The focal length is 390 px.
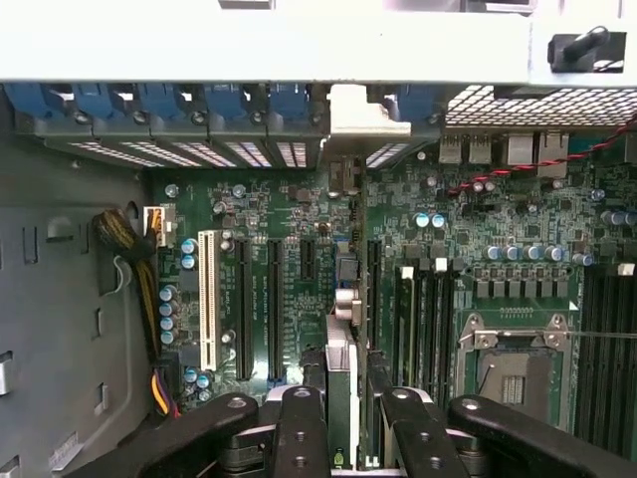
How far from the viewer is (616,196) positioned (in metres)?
0.251

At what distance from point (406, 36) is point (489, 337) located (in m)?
0.210

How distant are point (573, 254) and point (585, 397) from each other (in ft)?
0.319

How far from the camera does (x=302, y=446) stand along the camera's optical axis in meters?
0.079

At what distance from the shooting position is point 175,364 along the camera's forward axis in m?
0.244

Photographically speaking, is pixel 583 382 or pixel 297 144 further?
pixel 583 382

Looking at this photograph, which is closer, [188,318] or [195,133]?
[195,133]

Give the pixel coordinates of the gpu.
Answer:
(340, 340)

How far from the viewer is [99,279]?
192 mm

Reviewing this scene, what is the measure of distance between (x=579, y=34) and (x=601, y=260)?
20.7 cm

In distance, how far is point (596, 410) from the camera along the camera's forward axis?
0.852ft

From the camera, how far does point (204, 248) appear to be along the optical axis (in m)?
0.233

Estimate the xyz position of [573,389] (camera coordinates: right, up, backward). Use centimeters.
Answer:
(17.2, -9.8, -26.0)

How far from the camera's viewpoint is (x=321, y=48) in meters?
0.094

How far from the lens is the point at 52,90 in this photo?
0.408 feet

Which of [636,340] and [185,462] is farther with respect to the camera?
[636,340]

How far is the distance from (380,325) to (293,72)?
190 mm

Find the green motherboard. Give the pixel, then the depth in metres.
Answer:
(300,213), 0.247 metres

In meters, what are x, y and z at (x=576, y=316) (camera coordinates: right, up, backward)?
(0.171, -0.048, -0.256)
